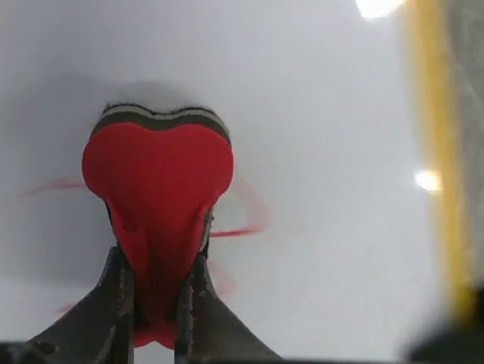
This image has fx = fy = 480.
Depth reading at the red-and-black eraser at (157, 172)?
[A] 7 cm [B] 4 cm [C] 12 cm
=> [C] 12 cm
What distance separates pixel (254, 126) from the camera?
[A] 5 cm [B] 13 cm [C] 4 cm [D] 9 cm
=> [B] 13 cm
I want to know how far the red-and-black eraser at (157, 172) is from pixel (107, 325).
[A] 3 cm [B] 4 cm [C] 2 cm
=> [B] 4 cm
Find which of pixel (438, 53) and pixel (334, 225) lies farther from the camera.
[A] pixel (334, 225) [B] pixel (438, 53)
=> [B] pixel (438, 53)
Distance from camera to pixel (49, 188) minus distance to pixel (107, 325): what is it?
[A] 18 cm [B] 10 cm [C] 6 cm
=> [C] 6 cm
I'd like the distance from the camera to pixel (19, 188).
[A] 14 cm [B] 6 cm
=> [A] 14 cm
